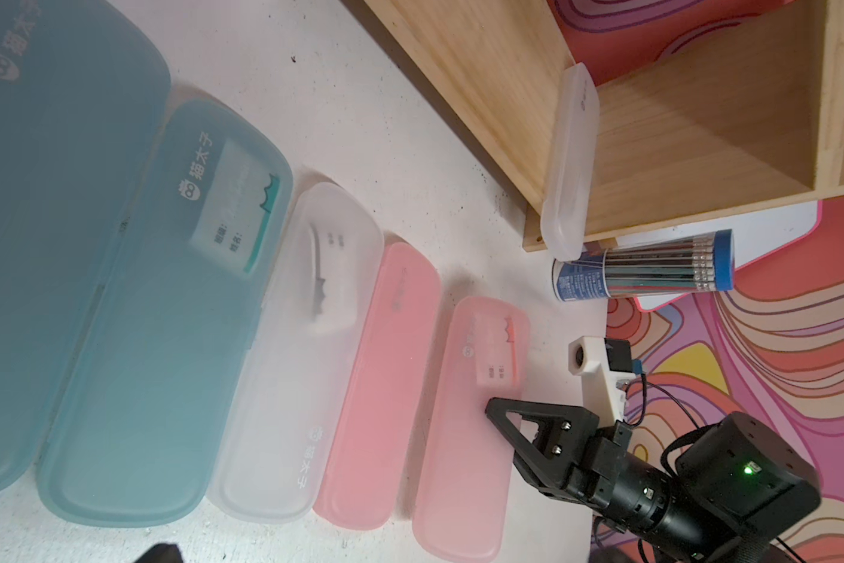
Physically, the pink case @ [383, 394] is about 22 centimetres in length.
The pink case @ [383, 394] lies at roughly 32 centimetres from the camera.
